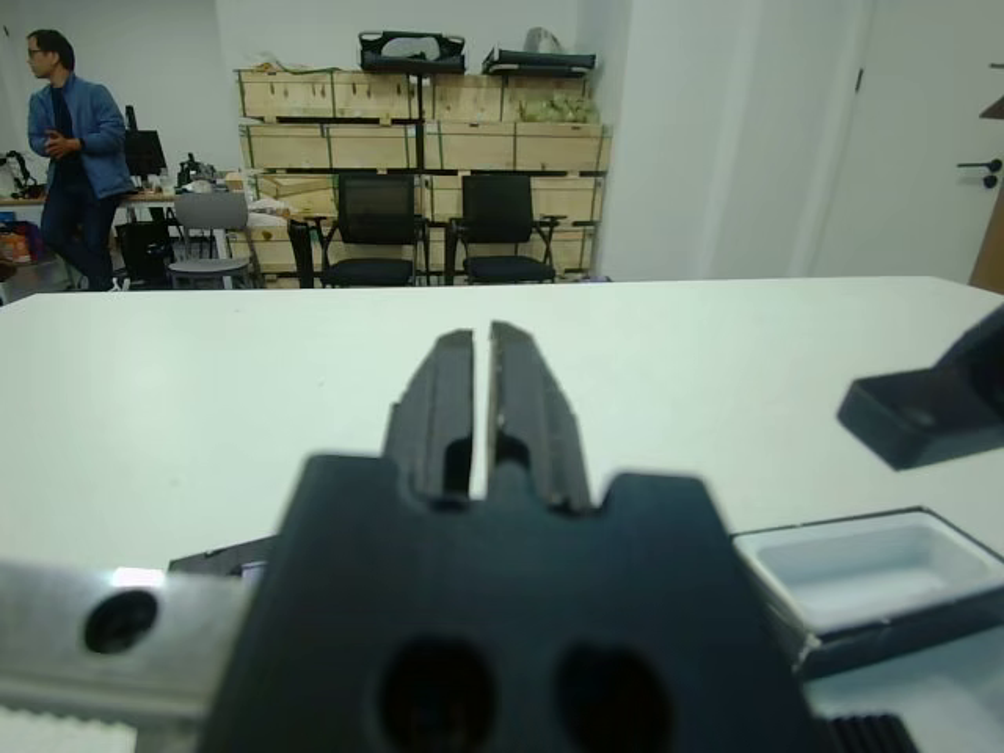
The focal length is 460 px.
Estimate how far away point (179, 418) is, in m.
0.334
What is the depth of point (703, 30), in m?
2.430
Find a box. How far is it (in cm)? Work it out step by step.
Location: (858, 592)
Edges: (860, 518), (894, 654)
Size in the image = √((894 - 860)² + (654 - 518)²) = 140 px
Real size ≈ 5.7 cm
Depth = focal length · real size / size in the image = 460 · 5.7 / 140 = 18.7 cm
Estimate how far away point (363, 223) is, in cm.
270.9
